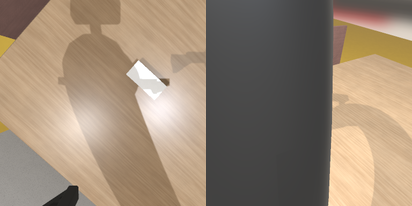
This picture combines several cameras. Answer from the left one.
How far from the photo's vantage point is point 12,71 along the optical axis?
0.422 metres

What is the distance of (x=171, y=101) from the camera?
374mm

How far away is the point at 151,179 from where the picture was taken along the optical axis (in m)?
0.401

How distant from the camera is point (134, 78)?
1.181 ft

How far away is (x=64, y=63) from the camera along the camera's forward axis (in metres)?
0.402

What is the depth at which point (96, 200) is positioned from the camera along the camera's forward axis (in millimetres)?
428

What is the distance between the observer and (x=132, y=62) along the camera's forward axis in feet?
1.243

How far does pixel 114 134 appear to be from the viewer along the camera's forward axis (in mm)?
403

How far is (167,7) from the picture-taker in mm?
355
